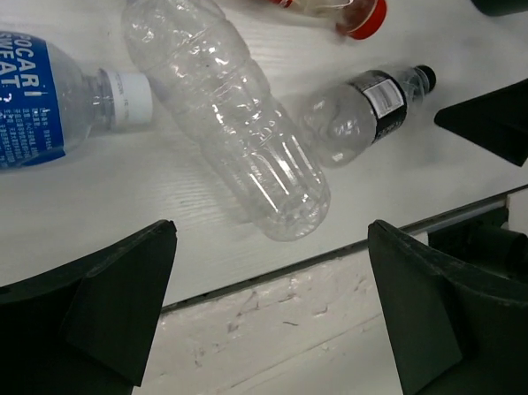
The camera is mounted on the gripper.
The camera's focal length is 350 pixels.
From the viewpoint of the camera, is the blue label to the right or left of the unlabelled bottle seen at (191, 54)? left
When the blue label is moved to the unlabelled bottle, is the motion up or down in the image? up
